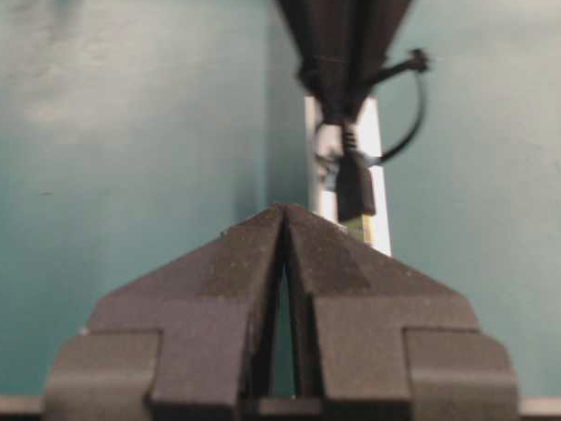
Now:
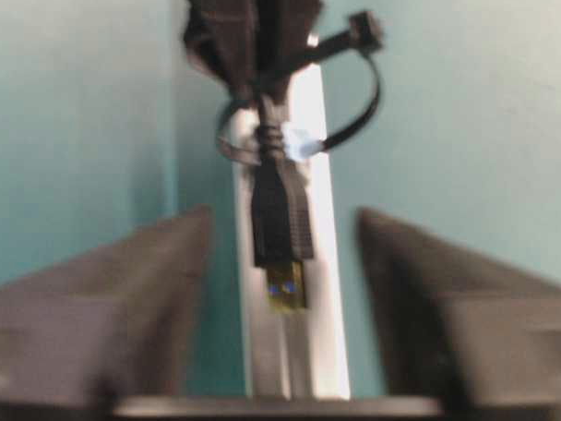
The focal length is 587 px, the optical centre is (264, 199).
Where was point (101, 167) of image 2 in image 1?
[212, 187]
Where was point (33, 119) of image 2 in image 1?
[164, 153]
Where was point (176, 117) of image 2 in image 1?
[267, 156]
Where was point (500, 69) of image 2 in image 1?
[503, 135]
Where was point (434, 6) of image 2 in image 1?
[452, 91]
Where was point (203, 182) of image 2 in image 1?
[286, 200]
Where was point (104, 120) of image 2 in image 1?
[215, 156]
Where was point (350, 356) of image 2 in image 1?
hidden
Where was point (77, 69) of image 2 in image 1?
[197, 122]
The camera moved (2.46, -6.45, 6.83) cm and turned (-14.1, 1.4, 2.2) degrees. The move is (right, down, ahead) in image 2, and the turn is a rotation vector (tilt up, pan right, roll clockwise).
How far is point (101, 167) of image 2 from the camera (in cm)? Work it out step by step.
Match in image 1: (212, 187)
Lens distortion: small
With the camera's turn undone = (212, 187) rotated by (14.1, -1.4, -2.2) degrees = (192, 41)
Shift in y = 41 − 167 = -126 px
Pixels from centre = 41 − 199 = -158 px
Depth = (focal length × move down − pixels from centre × move ahead) / shift = (587 × (-6.45) − (-158) × 6.83) / (-126) = (-3786.15 − (-1079.14)) / (-126) = -2707.01 / (-126) = 21.5 cm
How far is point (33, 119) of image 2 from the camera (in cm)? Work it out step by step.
Match in image 1: (164, 153)
Lens distortion: small
With the camera's turn undone = (164, 153) rotated by (14.1, -1.4, -2.2) degrees = (139, 6)
Shift in y = 6 − 119 = -113 px
Pixels from centre = 6 − 199 = -193 px
Depth = (focal length × move down − pixels from centre × move ahead) / shift = (587 × (-6.45) − (-193) × 6.83) / (-113) = (-3786.15 − (-1318.19)) / (-113) = -2467.96 / (-113) = 21.8 cm
